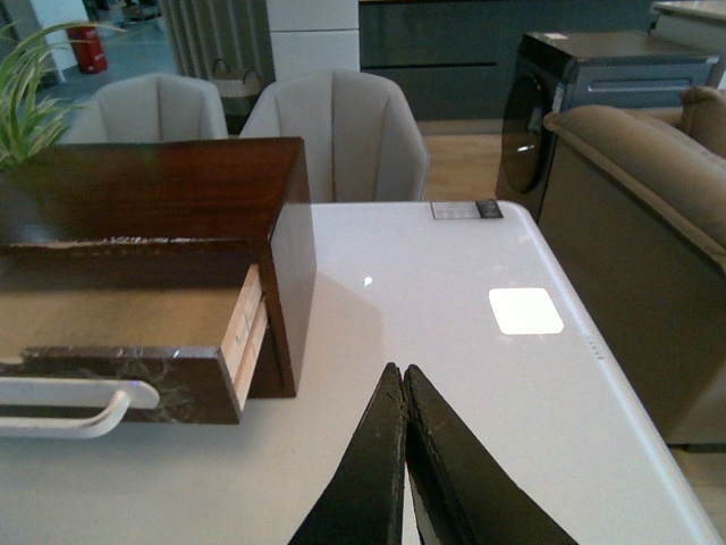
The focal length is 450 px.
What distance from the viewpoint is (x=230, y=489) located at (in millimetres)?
433

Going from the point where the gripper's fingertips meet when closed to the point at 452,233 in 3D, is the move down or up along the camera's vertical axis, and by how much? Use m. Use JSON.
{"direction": "up", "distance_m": 0.104}

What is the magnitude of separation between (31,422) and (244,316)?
15.7cm

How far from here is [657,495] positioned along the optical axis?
16.70 inches

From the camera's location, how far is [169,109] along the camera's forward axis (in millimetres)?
1202

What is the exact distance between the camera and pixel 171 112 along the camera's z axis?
120.4 cm

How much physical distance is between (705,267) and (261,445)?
3.419 ft

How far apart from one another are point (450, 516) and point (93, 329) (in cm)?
44.3

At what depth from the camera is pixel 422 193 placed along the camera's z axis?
112.6 centimetres

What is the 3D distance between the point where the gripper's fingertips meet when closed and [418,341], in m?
0.510

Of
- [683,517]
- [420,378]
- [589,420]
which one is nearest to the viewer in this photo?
[420,378]

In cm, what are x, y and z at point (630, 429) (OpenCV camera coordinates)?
(28.9, 16.5, 48.4)

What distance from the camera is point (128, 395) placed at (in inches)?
12.54

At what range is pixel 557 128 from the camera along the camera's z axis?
1642 mm

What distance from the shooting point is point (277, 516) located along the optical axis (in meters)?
0.412

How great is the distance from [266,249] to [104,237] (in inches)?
5.63

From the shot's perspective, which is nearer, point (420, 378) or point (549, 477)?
point (420, 378)

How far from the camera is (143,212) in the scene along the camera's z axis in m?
0.429

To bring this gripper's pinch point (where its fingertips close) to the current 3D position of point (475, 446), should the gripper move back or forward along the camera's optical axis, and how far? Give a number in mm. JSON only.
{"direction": "back", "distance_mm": 27}

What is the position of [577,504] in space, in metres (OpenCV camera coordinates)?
(0.201, 0.213, 0.419)

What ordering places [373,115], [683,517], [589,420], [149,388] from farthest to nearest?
[373,115]
[589,420]
[683,517]
[149,388]

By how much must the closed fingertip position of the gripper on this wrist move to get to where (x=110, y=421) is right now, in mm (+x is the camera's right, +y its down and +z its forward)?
(-179, 75, 204)

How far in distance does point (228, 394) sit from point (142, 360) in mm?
62

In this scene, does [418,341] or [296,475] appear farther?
[418,341]

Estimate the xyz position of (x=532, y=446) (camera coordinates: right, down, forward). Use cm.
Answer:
(17.8, 17.7, 47.1)
